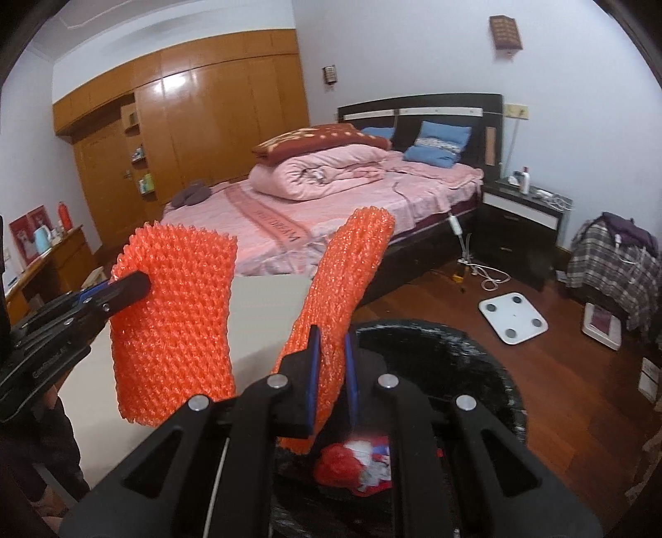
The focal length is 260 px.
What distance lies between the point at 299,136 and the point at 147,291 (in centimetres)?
126.0

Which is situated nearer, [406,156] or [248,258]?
[248,258]

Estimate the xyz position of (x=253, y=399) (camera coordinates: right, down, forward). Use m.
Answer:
(-0.024, 0.039, 0.067)

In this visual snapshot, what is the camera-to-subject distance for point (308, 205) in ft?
3.76

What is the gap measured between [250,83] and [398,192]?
2830 millimetres

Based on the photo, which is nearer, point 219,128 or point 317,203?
point 317,203

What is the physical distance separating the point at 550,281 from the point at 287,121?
11.348 ft

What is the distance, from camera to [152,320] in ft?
0.45

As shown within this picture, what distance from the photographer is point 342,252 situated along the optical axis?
0.413 feet

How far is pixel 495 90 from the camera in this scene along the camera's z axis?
3.403ft

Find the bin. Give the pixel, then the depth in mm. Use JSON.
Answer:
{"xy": [435, 372], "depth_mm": 336}

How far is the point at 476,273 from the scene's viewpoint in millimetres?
1256

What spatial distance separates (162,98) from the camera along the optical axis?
6.677 ft

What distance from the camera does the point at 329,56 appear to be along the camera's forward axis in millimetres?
2175

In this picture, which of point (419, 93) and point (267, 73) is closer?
point (419, 93)

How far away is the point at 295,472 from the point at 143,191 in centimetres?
357.3

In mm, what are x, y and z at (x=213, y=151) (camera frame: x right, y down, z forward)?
(-1523, -1535, 2735)

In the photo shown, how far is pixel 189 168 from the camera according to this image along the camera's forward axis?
2.67 m
